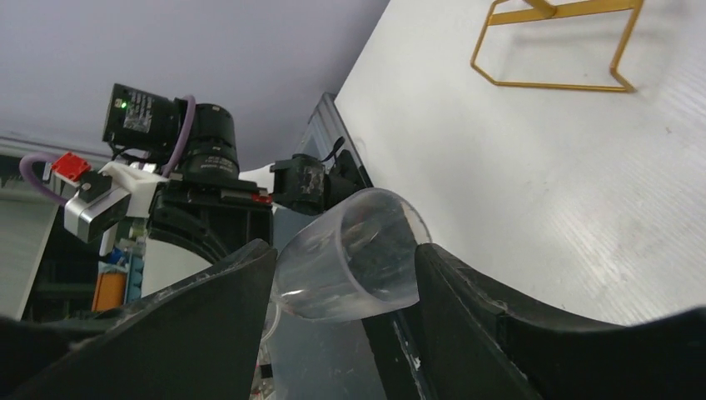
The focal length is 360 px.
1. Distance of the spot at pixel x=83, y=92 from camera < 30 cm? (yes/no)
no
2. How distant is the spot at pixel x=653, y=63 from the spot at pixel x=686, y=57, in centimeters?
roughly 2.0 cm
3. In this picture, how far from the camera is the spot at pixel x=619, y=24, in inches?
roughly 12.7 in
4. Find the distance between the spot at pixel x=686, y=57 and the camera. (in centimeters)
roughly 28.0 cm
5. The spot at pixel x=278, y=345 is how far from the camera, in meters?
roughly 0.834 m
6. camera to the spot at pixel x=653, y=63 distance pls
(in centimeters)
roughly 29.7 cm
